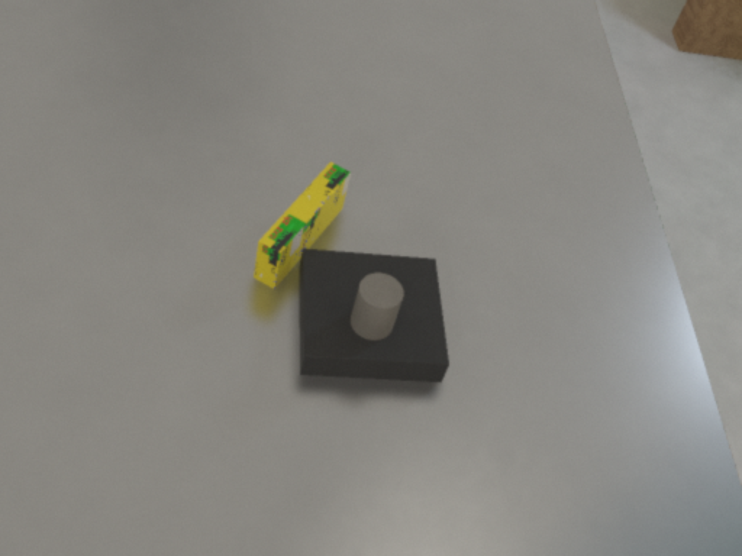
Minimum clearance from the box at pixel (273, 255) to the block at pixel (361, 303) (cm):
0.4
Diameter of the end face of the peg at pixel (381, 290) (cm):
3.4
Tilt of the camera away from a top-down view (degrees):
41
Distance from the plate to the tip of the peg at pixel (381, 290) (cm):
4.0
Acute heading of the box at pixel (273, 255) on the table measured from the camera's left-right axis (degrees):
62
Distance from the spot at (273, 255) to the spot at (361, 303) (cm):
8.8
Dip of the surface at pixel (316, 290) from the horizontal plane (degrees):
0
